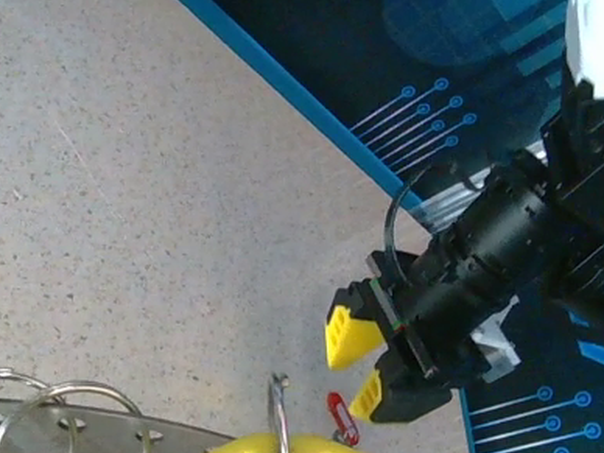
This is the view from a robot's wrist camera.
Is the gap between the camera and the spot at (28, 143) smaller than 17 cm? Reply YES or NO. NO
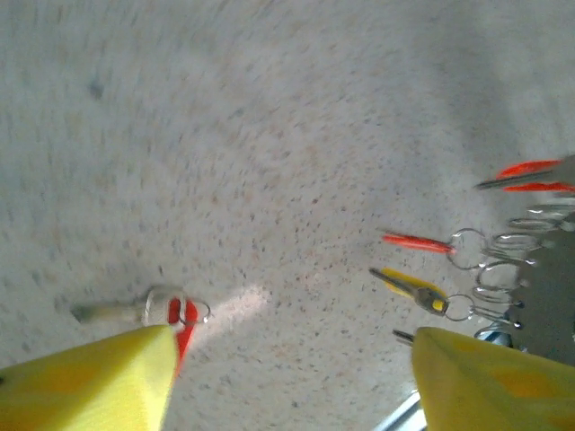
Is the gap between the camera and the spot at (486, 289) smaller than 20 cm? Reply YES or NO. NO
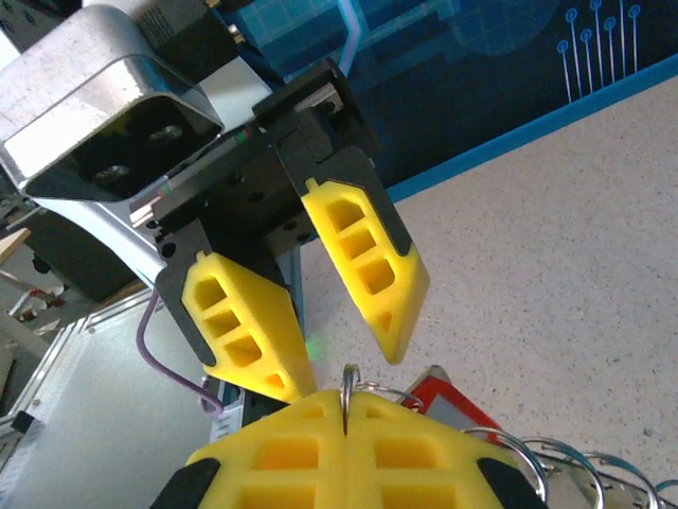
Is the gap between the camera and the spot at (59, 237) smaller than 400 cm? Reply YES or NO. YES
